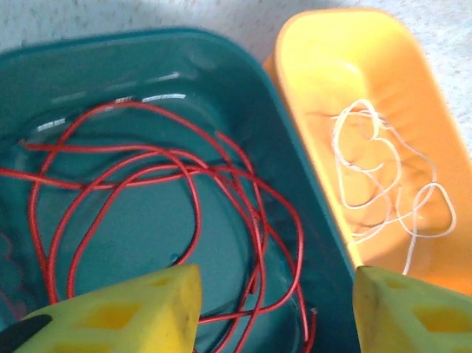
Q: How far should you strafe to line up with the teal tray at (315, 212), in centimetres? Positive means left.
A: -2.4
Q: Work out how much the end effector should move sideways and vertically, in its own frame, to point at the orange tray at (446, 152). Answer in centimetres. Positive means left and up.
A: -15.0, -5.7
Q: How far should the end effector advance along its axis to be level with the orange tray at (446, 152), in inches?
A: 8.1
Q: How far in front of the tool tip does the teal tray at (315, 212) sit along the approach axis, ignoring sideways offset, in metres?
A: 0.104
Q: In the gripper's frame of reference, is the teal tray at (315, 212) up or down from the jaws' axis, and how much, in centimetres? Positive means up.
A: -5.1
